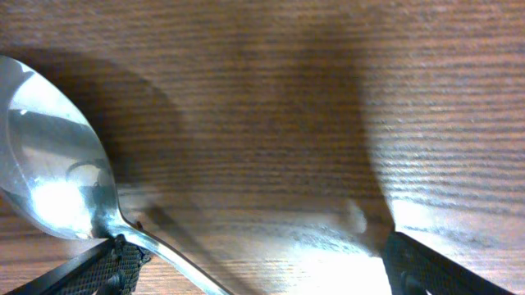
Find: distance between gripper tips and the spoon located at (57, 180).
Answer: 6.8 cm.
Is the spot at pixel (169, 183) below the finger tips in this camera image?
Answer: No.
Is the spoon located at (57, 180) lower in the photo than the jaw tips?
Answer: No.
